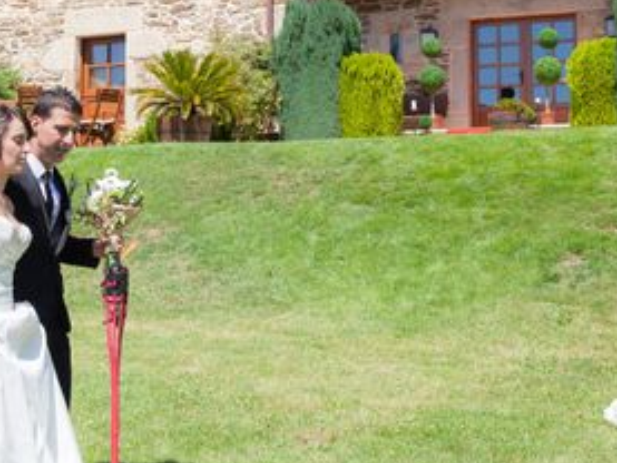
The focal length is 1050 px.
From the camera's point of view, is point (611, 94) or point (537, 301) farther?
point (611, 94)

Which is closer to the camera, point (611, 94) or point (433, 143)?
point (433, 143)

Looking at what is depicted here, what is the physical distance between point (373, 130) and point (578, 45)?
3.49 metres

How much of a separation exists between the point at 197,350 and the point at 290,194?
4052mm

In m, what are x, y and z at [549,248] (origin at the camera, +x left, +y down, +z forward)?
(-2.21, 0.15, 9.82)

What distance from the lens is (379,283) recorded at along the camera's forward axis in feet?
31.5

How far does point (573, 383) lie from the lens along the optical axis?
22.7 feet

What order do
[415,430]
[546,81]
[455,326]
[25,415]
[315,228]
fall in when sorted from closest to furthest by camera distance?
[25,415] < [415,430] < [455,326] < [315,228] < [546,81]

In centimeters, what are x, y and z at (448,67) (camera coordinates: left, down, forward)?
(-233, -273, 1757)

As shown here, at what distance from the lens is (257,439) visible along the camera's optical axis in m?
5.70

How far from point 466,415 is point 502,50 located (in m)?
12.3

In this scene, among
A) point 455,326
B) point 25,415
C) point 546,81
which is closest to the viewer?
point 25,415

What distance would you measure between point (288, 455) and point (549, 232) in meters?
5.37

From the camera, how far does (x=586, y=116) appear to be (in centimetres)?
1504

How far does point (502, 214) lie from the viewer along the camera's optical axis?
10.6 metres

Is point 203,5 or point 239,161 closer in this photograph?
point 239,161

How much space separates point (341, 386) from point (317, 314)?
2.29 meters

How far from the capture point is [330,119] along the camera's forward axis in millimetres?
15965

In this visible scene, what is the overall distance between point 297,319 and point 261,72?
8.47 metres

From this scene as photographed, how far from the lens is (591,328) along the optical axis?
8.38 metres

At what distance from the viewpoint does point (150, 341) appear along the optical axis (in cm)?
817

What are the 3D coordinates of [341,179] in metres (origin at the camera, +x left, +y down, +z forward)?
(-0.37, -0.59, 11.84)

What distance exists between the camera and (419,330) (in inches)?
337
